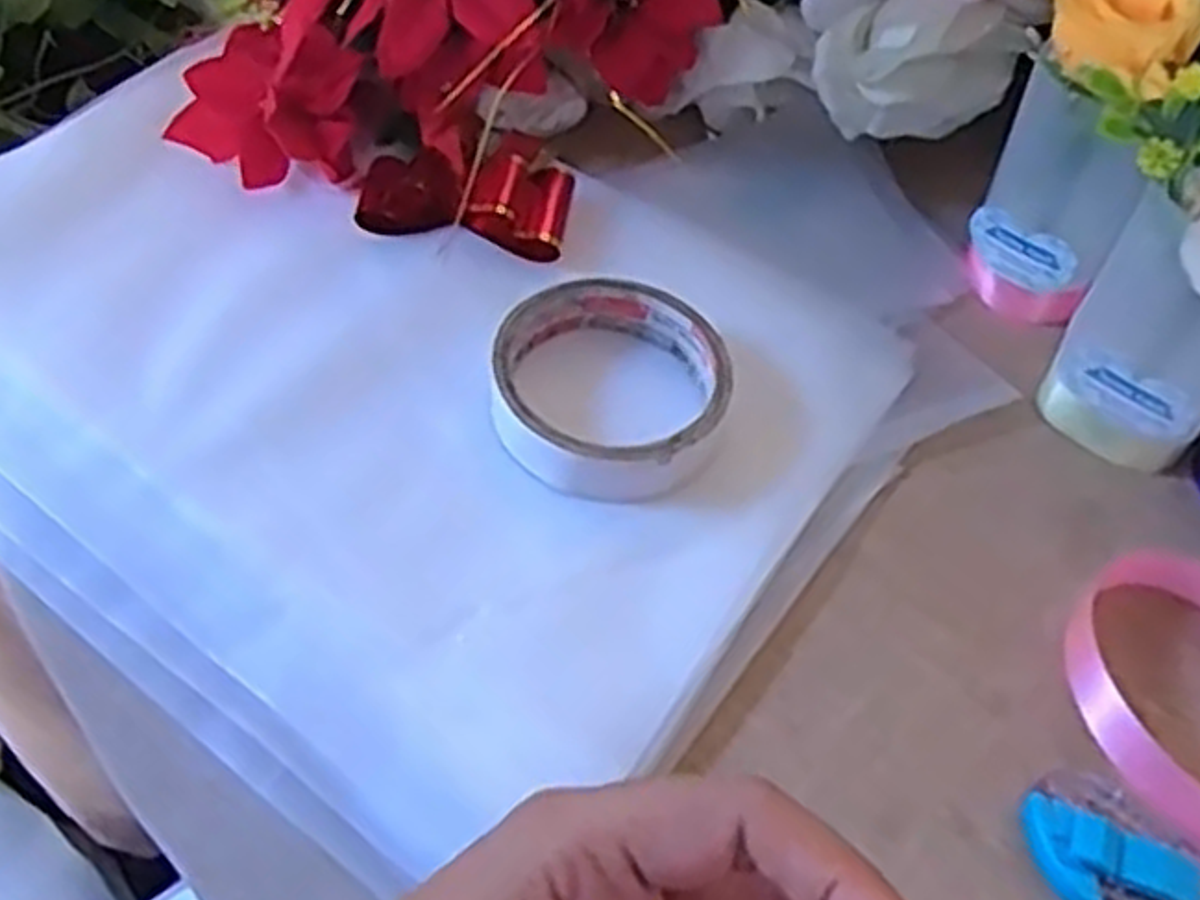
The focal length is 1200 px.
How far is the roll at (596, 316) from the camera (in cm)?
44.2
